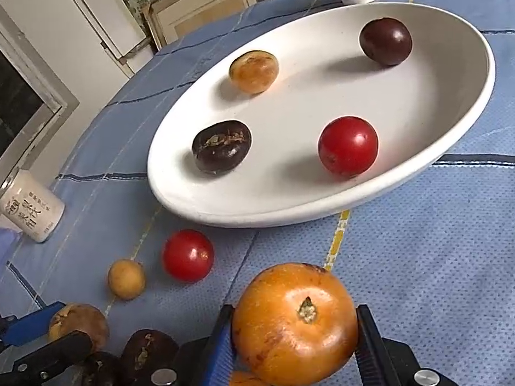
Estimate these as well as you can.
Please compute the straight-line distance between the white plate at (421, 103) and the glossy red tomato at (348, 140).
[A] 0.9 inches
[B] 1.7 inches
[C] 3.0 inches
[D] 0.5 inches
[C] 3.0 inches
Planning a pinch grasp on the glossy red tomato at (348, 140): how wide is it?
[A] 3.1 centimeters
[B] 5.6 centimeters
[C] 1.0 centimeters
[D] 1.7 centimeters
[A] 3.1 centimeters
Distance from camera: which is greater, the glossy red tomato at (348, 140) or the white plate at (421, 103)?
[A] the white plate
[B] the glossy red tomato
[A] the white plate
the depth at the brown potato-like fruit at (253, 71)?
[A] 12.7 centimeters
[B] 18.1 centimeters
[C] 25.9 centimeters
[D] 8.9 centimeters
[C] 25.9 centimeters
